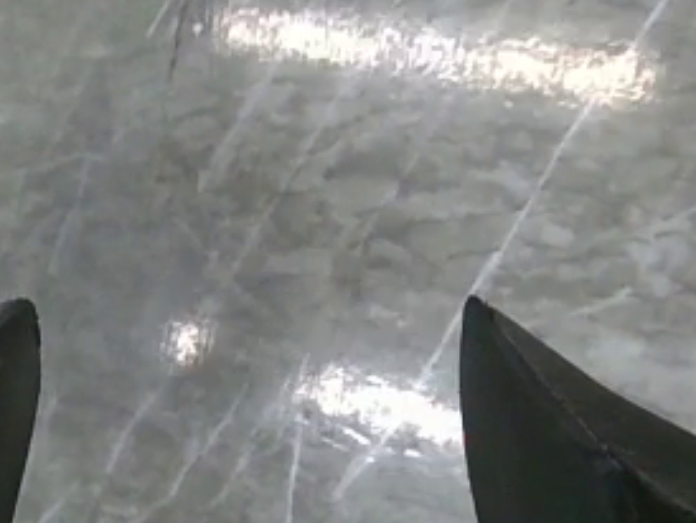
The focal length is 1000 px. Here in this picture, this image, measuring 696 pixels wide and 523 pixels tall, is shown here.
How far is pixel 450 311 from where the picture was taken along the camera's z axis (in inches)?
12.69

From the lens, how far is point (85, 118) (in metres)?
0.386

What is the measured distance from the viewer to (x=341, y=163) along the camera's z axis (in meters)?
0.338

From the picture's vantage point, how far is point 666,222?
294 mm

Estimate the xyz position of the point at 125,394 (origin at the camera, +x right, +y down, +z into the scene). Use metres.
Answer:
(-0.085, 0.051, 0.380)

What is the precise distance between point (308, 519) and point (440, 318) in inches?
3.34

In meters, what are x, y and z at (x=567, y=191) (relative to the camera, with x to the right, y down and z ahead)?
(0.066, -0.021, 0.306)

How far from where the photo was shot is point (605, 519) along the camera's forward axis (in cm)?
8.3

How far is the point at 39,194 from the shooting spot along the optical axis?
0.397m

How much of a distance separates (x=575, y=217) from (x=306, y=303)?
96mm

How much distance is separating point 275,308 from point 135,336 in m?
0.062

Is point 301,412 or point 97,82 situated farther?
point 97,82

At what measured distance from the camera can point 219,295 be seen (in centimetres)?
36.0

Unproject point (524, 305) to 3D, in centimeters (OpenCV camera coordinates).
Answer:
(5.4, 1.3, 31.2)

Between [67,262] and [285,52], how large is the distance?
0.124m

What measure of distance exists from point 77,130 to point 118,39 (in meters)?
0.040

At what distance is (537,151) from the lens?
1.014ft

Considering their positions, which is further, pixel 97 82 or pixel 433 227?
pixel 97 82

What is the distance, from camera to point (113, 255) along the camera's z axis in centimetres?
38.1

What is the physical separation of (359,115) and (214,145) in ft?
0.192
